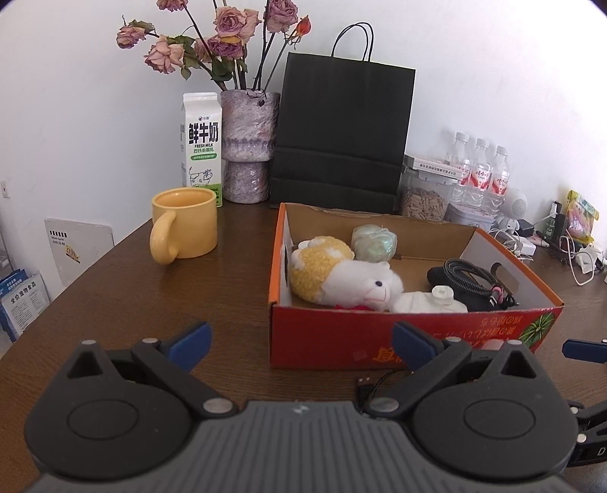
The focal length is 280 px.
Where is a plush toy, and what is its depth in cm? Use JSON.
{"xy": [323, 271], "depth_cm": 27.7}
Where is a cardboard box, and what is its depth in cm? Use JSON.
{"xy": [310, 336], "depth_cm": 20.3}
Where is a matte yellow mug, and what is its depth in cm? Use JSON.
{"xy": [184, 214], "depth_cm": 33.6}
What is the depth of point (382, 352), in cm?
21.6
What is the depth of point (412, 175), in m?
0.51
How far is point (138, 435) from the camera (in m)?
0.04
